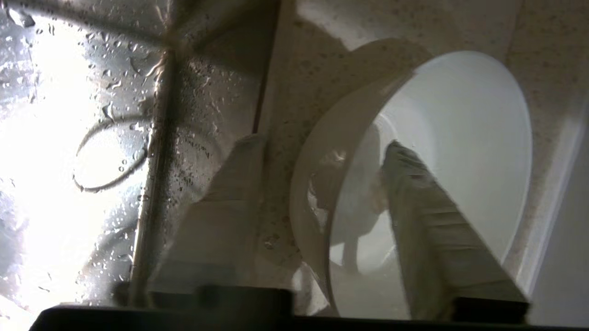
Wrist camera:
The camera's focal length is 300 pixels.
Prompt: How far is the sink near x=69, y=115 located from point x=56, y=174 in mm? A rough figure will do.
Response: about 56 millimetres

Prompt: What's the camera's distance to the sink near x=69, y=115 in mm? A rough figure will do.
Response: about 269 millimetres

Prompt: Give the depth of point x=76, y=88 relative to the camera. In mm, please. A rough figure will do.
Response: about 268 millimetres

